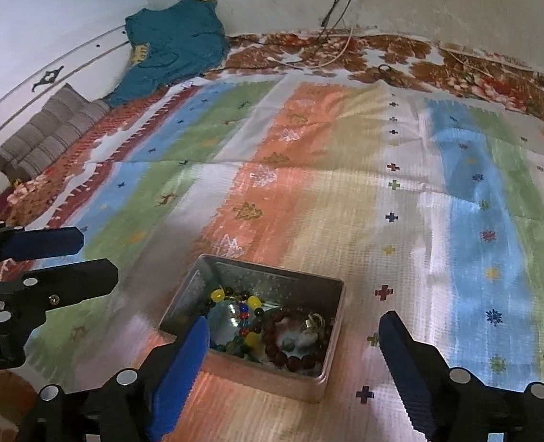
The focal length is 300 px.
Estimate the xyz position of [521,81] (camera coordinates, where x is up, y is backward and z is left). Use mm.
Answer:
(469, -603, -763)

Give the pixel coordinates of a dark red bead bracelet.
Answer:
(288, 340)

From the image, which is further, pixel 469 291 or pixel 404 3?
pixel 404 3

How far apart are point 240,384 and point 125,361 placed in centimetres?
12.7

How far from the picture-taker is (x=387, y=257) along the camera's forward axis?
31.9cm

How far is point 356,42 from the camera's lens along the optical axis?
845mm

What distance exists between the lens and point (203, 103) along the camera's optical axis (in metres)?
0.697

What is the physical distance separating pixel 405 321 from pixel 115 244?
385 mm

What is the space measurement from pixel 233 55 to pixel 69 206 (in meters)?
0.741

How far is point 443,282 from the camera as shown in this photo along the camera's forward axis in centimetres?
28.2

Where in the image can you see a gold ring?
(314, 322)

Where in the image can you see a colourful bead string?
(247, 306)

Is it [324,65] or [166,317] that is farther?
[324,65]

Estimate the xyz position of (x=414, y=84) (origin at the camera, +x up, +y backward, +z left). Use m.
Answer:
(0.379, -0.671, -0.372)

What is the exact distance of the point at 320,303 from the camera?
0.859 ft

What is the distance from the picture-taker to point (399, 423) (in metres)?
0.183

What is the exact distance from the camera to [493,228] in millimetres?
318

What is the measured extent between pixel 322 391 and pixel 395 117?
0.525 metres

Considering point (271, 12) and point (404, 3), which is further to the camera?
point (271, 12)

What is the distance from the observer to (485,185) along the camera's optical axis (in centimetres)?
37.0
